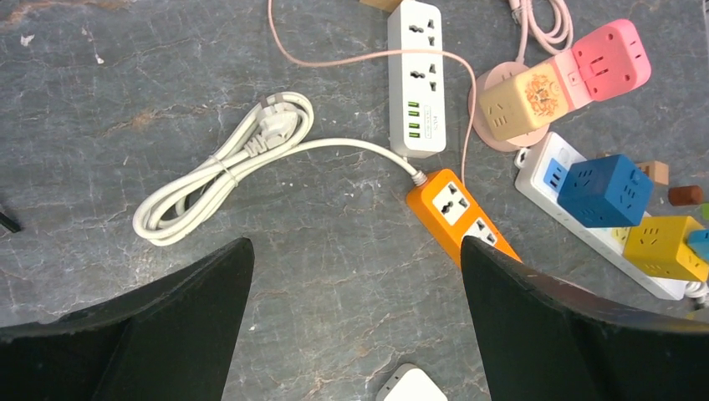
Viewing the camera frame through a mirror by mistake, on which side of the gripper would the white socket strip near (604,240) seem to be, left or right? Answer in JSON.
Answer: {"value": "left"}
In a pixel editor, which arrow, right or left, would you hold to drag a marker placed on the white socket strip near (604,240) over to the orange socket strip near (446,209)? Answer in JSON.
Answer: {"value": "left"}
Suppose the picture is rotated 180 degrees. Which side of the gripper would the orange socket strip near (446,209) then be on, right or left? Answer in JSON.
Answer: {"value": "left"}
